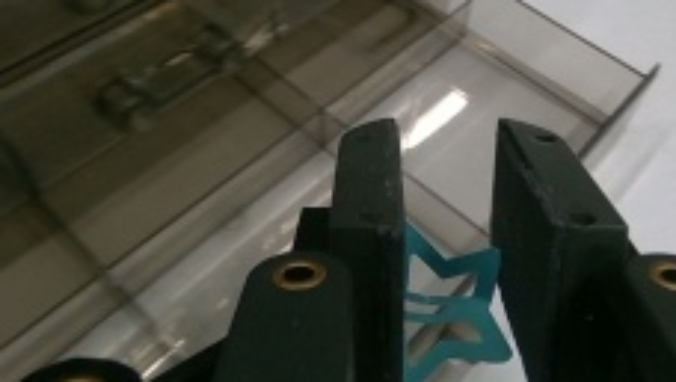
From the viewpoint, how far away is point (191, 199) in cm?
18.7

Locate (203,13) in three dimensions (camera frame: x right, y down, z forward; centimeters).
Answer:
(-3.1, -4.1, 14.8)

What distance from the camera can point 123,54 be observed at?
13.9 centimetres

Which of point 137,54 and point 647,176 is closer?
point 137,54

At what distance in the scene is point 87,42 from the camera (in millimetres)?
131

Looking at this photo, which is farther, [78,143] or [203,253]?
[203,253]

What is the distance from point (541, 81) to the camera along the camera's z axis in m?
0.211

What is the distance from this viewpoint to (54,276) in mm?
173

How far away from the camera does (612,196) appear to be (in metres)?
0.189

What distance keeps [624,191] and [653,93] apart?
4.8 cm

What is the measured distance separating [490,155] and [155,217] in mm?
101

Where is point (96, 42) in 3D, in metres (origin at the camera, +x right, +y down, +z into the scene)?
(-0.049, -0.030, 0.132)

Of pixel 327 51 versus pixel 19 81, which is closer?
pixel 19 81

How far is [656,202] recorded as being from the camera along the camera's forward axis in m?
0.188

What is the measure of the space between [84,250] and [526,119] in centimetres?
13.7

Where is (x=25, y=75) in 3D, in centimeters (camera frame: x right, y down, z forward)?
(-6.0, -2.2, 12.6)

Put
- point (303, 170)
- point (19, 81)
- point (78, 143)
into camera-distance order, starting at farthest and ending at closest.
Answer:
point (303, 170) > point (78, 143) > point (19, 81)

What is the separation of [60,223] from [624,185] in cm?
16.4

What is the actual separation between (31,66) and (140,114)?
0.023m

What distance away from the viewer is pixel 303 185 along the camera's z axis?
190 mm

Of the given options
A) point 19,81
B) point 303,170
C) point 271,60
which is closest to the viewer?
point 19,81

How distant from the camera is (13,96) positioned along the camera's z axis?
127 mm
